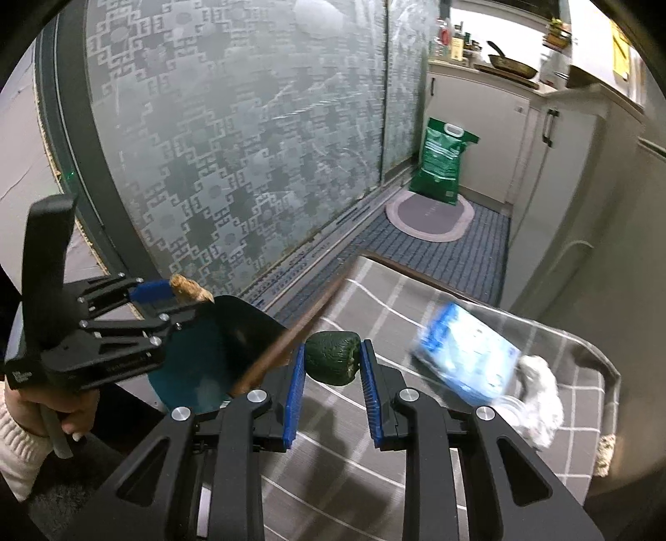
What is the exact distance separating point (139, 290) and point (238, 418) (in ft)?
0.573

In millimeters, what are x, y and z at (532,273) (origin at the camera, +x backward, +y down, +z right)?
(-448, -16, 453)

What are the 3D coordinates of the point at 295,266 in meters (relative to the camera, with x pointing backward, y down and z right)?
(-0.767, -0.044, -0.110)

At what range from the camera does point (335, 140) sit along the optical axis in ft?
2.185

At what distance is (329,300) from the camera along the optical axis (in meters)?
0.201

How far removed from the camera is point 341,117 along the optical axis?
63.4 cm

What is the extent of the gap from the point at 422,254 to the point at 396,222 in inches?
8.55

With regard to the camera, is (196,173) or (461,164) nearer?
(196,173)

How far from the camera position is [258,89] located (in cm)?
38.6

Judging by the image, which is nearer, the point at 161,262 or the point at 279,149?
the point at 161,262

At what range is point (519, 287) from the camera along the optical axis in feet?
1.691

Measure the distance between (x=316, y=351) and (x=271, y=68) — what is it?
545 millimetres

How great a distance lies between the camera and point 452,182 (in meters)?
1.122

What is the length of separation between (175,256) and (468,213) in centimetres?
126.2

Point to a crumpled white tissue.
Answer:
(539, 409)

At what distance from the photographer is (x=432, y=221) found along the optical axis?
3.541 ft

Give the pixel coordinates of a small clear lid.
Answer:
(510, 406)

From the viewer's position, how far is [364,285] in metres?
0.207

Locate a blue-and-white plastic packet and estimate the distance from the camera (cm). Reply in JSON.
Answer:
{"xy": [465, 357], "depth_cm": 15.6}

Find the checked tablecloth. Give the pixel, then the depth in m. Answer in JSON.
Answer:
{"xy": [354, 449], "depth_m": 0.124}

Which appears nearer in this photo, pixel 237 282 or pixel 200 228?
pixel 200 228
